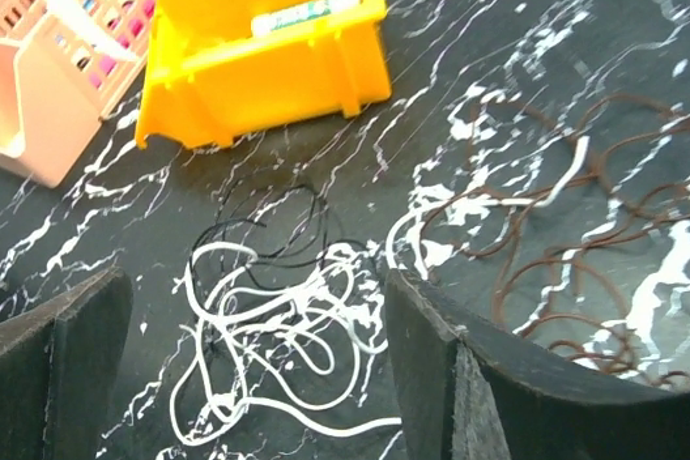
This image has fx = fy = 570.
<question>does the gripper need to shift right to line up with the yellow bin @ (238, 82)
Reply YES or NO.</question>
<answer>NO</answer>
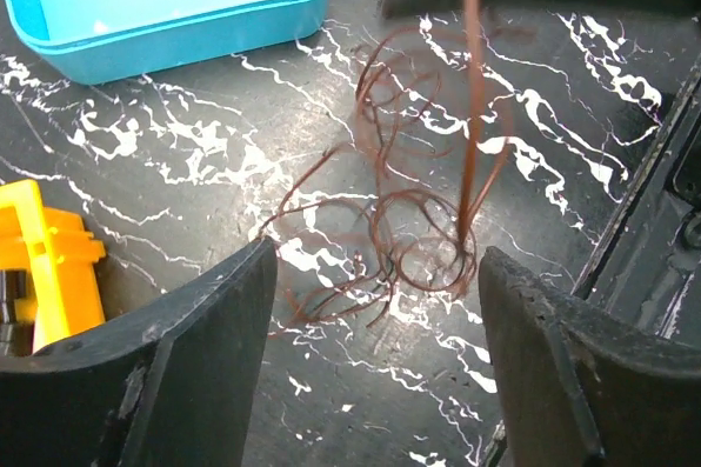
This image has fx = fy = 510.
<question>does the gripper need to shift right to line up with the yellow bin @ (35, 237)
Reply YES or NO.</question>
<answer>NO</answer>
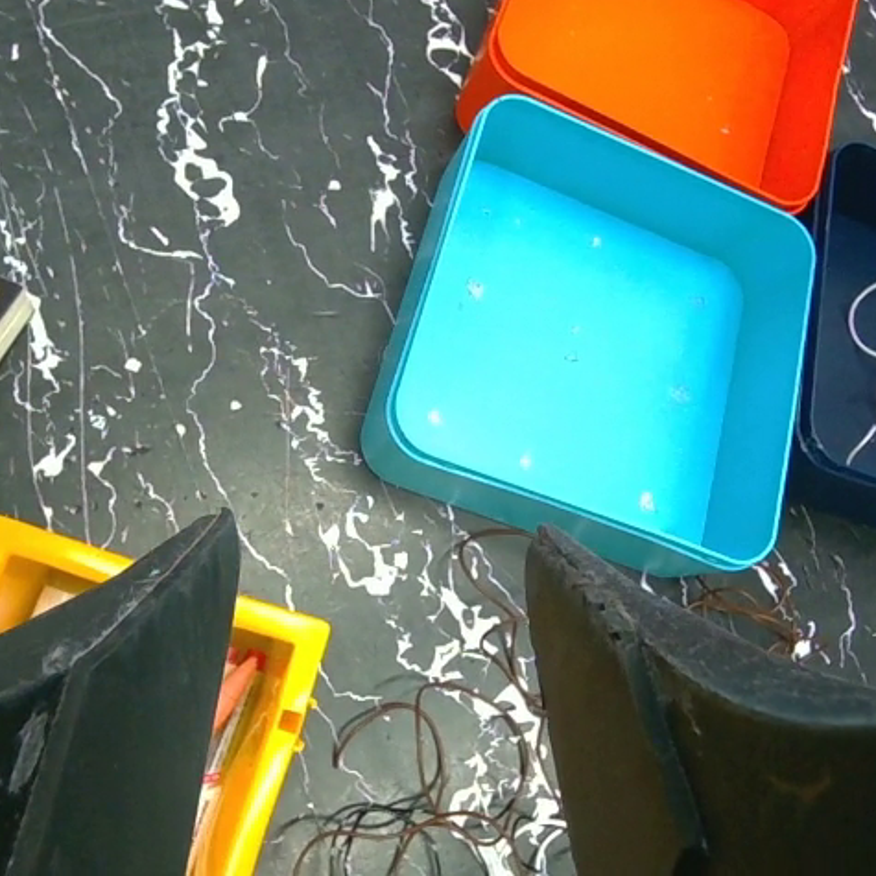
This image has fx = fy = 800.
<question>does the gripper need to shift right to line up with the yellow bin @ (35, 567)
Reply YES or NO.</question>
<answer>NO</answer>
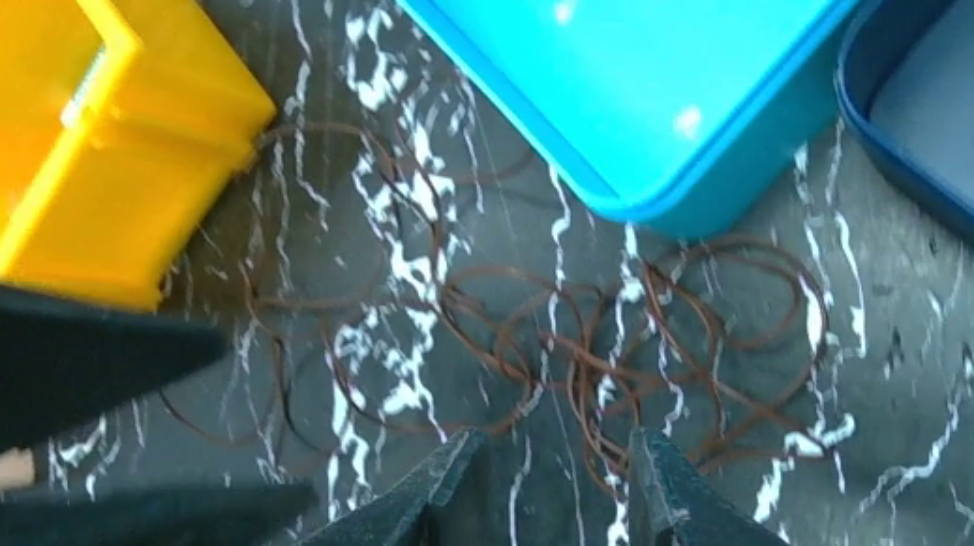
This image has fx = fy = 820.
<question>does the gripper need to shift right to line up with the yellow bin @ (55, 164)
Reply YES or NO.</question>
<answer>NO</answer>
